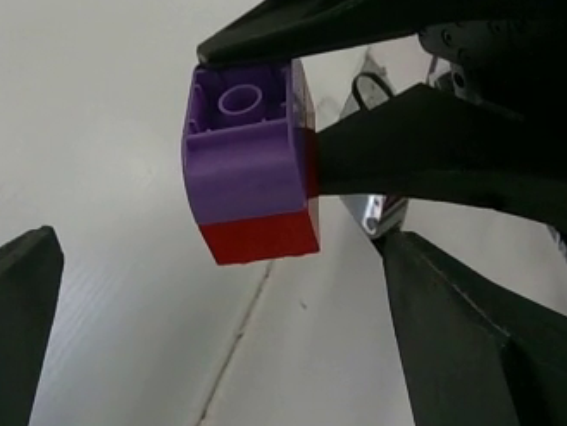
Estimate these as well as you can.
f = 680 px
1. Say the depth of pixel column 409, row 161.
21.5 cm
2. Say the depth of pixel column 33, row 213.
36.5 cm
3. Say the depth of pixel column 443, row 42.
23.1 cm
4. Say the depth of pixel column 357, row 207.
62.4 cm
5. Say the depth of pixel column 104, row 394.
37.6 cm
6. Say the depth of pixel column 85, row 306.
37.9 cm
